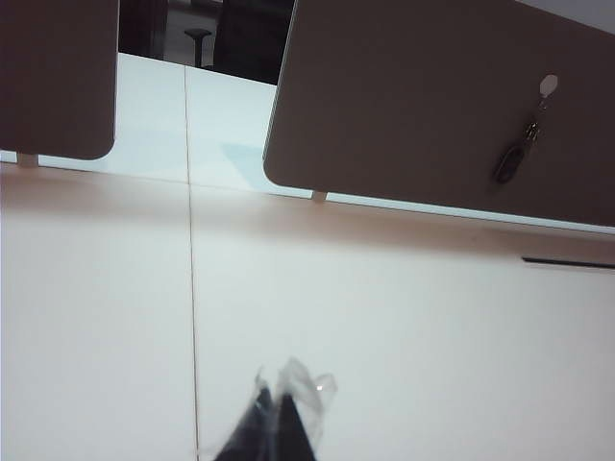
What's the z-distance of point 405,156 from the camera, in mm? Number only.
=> 683
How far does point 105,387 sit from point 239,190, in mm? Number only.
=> 379
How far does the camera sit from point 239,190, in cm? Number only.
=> 66.2
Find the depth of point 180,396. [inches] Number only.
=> 13.4
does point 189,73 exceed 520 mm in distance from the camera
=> yes
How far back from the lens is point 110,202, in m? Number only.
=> 0.547
